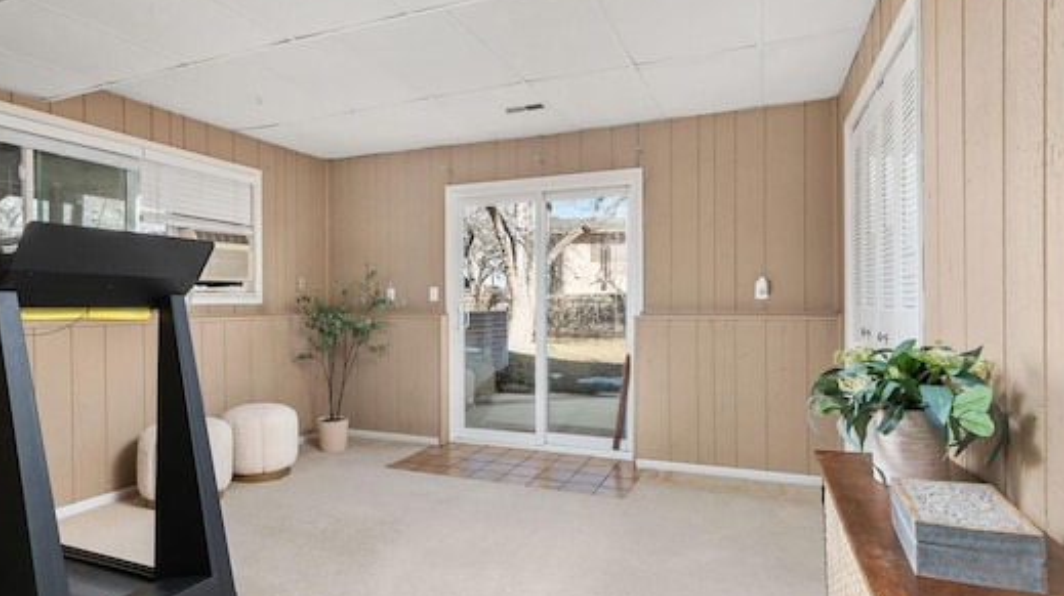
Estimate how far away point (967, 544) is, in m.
0.950
